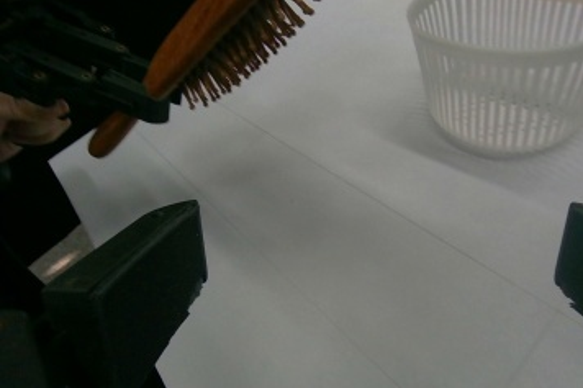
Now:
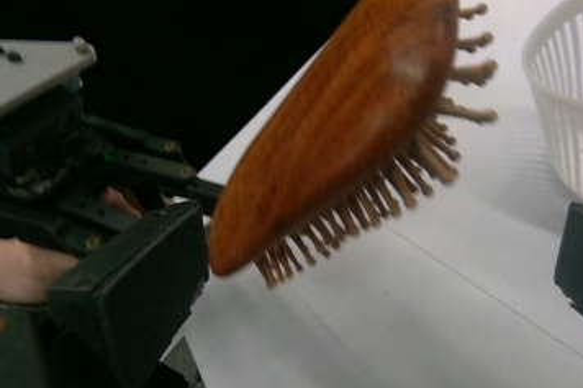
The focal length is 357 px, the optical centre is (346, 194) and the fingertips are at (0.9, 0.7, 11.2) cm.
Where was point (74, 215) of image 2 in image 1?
[21, 54]
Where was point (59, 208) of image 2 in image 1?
[5, 48]
